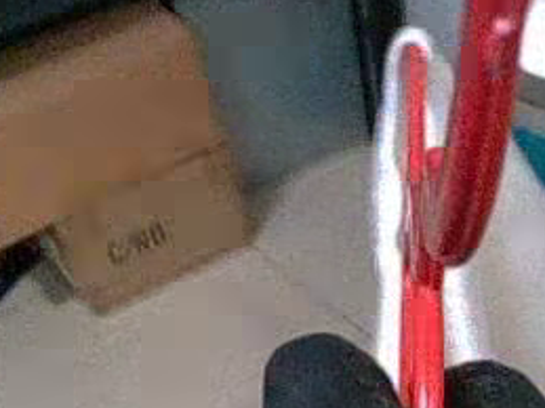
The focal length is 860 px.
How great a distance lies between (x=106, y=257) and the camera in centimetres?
140.9

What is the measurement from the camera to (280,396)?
0.278ft

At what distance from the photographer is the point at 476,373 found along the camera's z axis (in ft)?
0.282

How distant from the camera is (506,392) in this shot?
0.082m

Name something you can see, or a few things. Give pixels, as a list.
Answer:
- red hanger [480, 64]
